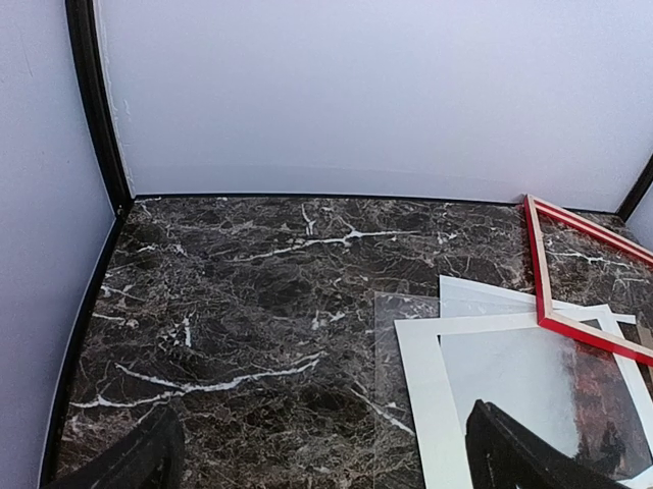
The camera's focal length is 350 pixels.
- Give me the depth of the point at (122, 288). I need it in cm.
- Around 40.1 centimeters
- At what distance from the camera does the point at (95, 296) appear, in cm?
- Around 40.3 centimeters
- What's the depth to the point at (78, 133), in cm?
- Around 40.1 centimeters
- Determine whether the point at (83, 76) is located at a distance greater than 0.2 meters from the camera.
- Yes
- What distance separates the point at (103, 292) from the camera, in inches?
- Around 15.4 inches
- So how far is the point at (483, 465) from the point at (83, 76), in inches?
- Around 22.2 inches
